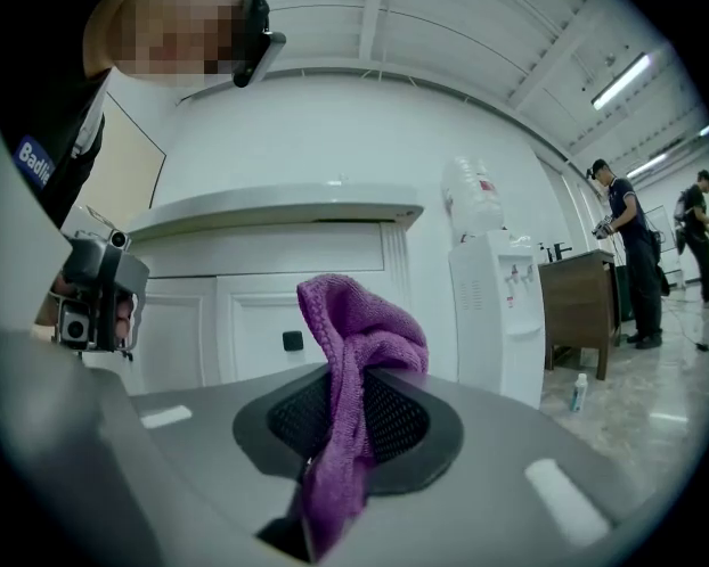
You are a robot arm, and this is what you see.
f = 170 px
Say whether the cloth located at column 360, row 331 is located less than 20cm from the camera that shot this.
yes
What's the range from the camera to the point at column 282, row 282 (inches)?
Close to 10.5in.
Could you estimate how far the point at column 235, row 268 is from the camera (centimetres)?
Around 26.8cm.
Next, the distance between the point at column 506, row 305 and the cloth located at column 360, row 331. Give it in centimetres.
About 70.6cm.
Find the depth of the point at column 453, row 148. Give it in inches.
Depth: 38.1in.
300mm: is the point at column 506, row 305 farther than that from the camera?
yes
